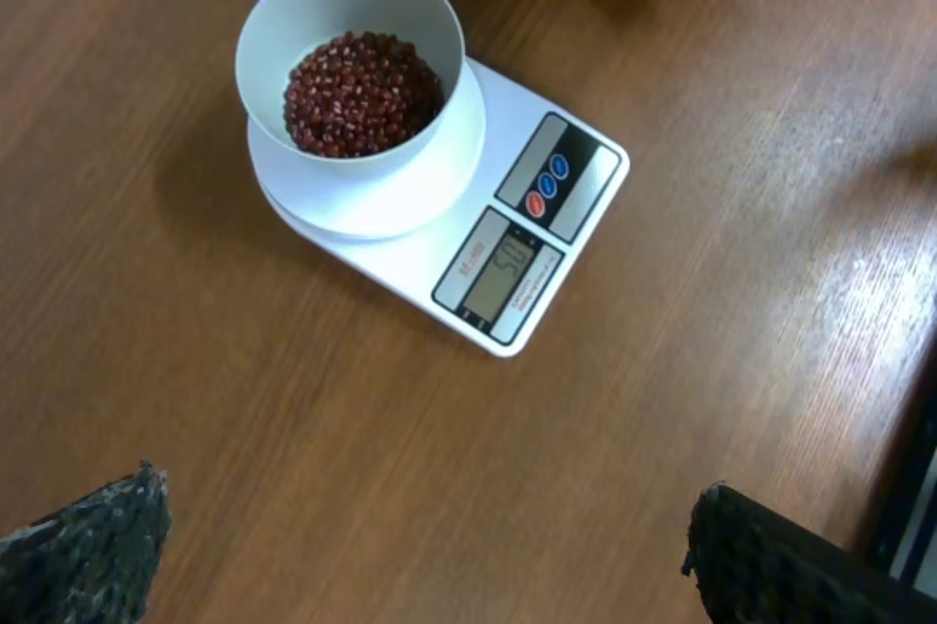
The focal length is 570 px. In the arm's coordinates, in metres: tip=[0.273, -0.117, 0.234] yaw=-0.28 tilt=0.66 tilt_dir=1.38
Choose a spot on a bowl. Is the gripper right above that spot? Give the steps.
Bowl: pixel (292, 25)
Going straight down, the gripper lands at: (463, 453)
Gap right in the image ≈ -0.095 m
Gap up in the image ≈ 0.239 m
Image right, in the arm's axes = (cos(yaw), sin(yaw)) = (cos(-0.28), sin(-0.28)) = (0.961, -0.276)
Image up, in the arm's axes = (-sin(yaw), cos(yaw)) = (0.276, 0.961)
Move = gap right · image right + gap up · image up = -0.095 · (0.961, -0.276) + 0.239 · (0.276, 0.961) = (-0.025, 0.256) m
Target = tip + move = (0.273, -0.117) + (-0.025, 0.256) = (0.248, 0.139) m
Distance to move = √((-0.025)² + 0.256²) = 0.257 m
Lined up (within 0.02 m)? 0.257 ≥ 0.02, so no
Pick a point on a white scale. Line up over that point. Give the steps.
White scale: pixel (465, 227)
Going straight down, the gripper lands at: (463, 453)
Gap right in the image ≈ 0.003 m
Gap up in the image ≈ 0.132 m
Image right, in the arm's axes = (cos(yaw), sin(yaw)) = (cos(-0.28), sin(-0.28)) = (0.961, -0.276)
Image up, in the arm's axes = (-sin(yaw), cos(yaw)) = (0.276, 0.961)
Move = gap right · image right + gap up · image up = 0.003 · (0.961, -0.276) + 0.132 · (0.276, 0.961) = (0.039, 0.126) m
Target = tip + move = (0.273, -0.117) + (0.039, 0.126) = (0.312, 0.009) m
Distance to move = √(0.039² + 0.126²) = 0.132 m
Lined up before moving (within 0.02 m)? 0.132 ≥ 0.02, so no
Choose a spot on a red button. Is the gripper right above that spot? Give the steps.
Red button: pixel (535, 205)
Going straight down, the gripper lands at: (463, 453)
Gap right in the image ≈ 0.045 m
Gap up in the image ≈ 0.148 m
Image right, in the arm's axes = (cos(yaw), sin(yaw)) = (cos(-0.28), sin(-0.28)) = (0.961, -0.276)
Image up, in the arm's axes = (-sin(yaw), cos(yaw)) = (0.276, 0.961)
Move = gap right · image right + gap up · image up = 0.045 · (0.961, -0.276) + 0.148 · (0.276, 0.961) = (0.084, 0.130) m
Target = tip + move = (0.273, -0.117) + (0.084, 0.130) = (0.357, 0.013) m
Distance to move = √(0.084² + 0.130²) = 0.155 m
Lined up (within 0.02 m)? 0.155 ≥ 0.02, so no
